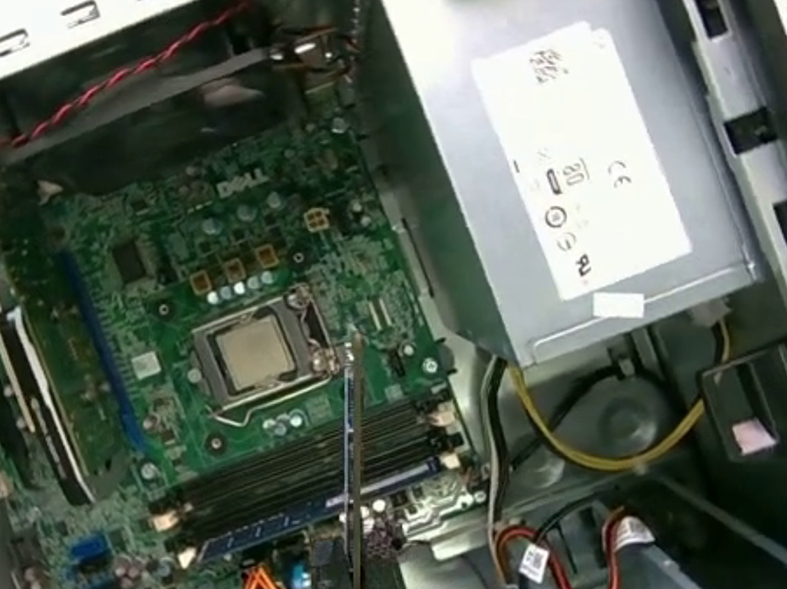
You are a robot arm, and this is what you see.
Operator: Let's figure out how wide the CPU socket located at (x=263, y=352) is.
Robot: 65 millimetres
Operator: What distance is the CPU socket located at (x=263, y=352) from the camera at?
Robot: 355 millimetres or so.
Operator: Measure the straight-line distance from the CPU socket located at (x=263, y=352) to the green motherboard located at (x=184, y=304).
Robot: Roughly 48 millimetres in a straight line.
